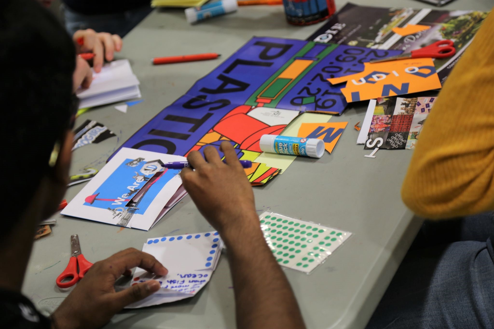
* **Distance (the red handled scissors at pixel (427,51), the red marker pen at pixel (184,58)):** 0.48 metres
* **the purple marker pen at pixel (186,164) distance from viewpoint:** 1.02 metres
* **greater camera distance (the handwritten note at pixel (180,265), the red handled scissors at pixel (427,51)):** the red handled scissors
* **camera range to the red marker pen at pixel (184,58):** 1.40 metres
* **3D dist the handwritten note at pixel (180,265) to the orange paper cutout at pixel (389,79):** 0.48 metres
* **farther from viewpoint the spot at (422,190) vs the spot at (176,149):** the spot at (176,149)
* **measured depth of the orange paper cutout at pixel (389,79):** 1.15 metres
